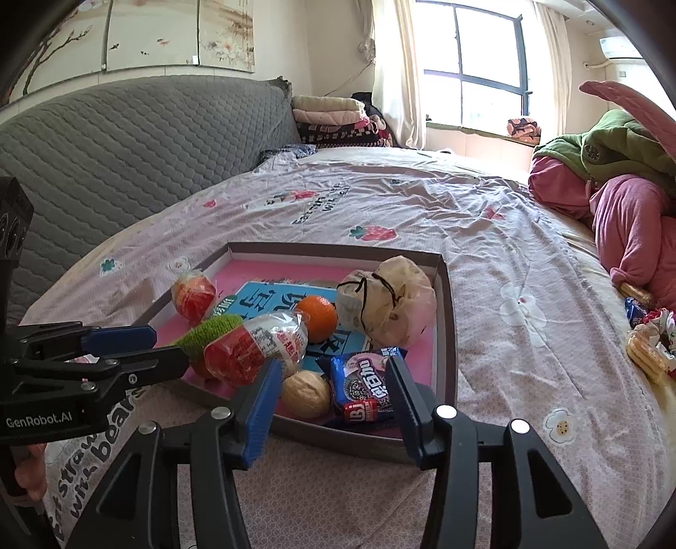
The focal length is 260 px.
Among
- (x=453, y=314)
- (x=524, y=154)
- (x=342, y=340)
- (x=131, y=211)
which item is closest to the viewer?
(x=453, y=314)

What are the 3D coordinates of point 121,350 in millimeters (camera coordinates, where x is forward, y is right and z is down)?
(132, -149, 38)

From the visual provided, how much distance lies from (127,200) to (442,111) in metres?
3.314

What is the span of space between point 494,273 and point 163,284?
0.465m

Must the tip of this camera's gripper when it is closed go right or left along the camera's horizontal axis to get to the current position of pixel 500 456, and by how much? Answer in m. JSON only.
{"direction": "right", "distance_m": 0.050}

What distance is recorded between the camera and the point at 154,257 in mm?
383

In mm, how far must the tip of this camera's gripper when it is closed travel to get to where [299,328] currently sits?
63

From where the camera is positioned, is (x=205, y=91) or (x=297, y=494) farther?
(x=205, y=91)

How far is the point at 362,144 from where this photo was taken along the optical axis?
163.6 centimetres

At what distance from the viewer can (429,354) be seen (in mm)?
201

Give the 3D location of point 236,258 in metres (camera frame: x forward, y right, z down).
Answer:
(0.371, -0.150, -0.056)

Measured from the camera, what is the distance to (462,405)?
0.164 metres

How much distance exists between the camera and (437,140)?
2.184 m

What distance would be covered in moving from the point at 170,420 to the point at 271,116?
164.5 centimetres

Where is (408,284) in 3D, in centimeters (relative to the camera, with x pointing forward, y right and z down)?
(21.8, 6.2, -0.9)

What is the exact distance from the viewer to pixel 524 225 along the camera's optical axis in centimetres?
41.1

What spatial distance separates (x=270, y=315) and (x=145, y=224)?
2.180 ft

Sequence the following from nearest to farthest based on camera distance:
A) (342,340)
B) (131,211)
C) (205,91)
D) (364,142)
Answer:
(342,340), (131,211), (205,91), (364,142)

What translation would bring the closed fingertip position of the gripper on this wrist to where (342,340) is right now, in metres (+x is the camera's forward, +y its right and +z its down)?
(0.097, 0.005, 0.003)

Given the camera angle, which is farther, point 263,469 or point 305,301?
point 305,301

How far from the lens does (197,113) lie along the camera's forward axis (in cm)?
78.5

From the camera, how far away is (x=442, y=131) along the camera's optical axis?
2118 millimetres

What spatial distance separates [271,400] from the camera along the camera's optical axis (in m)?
0.093

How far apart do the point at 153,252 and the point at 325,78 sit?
2.704 metres

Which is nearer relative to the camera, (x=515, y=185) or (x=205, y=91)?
(x=515, y=185)

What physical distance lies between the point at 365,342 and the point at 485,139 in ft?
9.402

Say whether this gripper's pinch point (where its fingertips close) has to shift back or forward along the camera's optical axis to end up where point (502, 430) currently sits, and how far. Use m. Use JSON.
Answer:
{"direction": "back", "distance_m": 0.064}
